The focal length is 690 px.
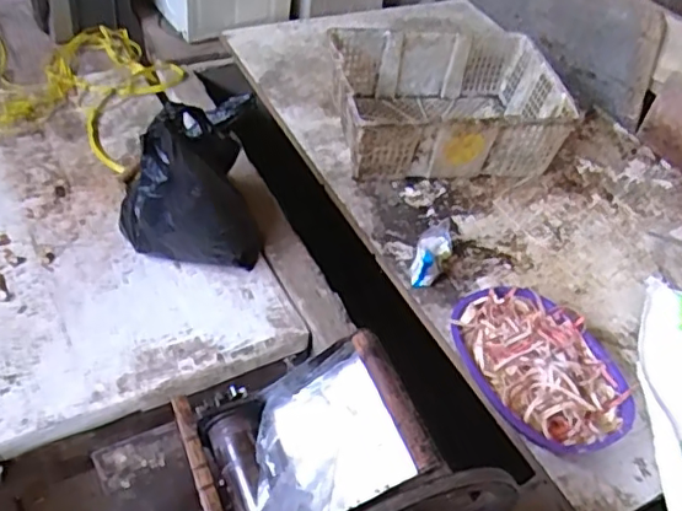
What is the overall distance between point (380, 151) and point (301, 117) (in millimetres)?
268

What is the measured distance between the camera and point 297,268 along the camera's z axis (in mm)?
1274

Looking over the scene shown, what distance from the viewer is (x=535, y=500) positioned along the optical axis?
99.2 cm

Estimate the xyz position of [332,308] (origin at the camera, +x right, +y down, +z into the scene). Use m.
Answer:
(-0.015, 0.094, 1.214)

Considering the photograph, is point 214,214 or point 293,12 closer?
point 214,214

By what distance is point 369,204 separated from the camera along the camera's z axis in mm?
1361

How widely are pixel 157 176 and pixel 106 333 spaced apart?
0.268 m

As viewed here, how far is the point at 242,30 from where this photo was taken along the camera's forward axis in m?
1.799

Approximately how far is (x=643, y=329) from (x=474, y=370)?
0.280 meters

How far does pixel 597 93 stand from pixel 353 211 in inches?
31.84

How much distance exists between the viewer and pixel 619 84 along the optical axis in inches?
66.83

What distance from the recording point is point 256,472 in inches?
27.47

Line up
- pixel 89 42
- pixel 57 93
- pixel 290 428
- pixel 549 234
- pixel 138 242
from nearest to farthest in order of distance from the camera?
pixel 290 428
pixel 138 242
pixel 549 234
pixel 57 93
pixel 89 42

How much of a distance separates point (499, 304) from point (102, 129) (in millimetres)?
921

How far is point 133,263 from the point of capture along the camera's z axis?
121.6 centimetres

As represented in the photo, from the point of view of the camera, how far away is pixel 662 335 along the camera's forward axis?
1.060 meters

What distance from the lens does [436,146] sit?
1.386 m

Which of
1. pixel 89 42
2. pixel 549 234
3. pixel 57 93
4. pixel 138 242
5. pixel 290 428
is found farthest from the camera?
pixel 89 42

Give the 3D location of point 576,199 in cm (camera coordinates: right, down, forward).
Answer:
(49.8, -11.8, 145.9)

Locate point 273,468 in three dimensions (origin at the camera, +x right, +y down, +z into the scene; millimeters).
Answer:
(-67, 212, 689)

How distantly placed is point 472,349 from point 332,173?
1.722 ft

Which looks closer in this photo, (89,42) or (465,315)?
(465,315)

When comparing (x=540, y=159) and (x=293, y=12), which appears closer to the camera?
(x=540, y=159)
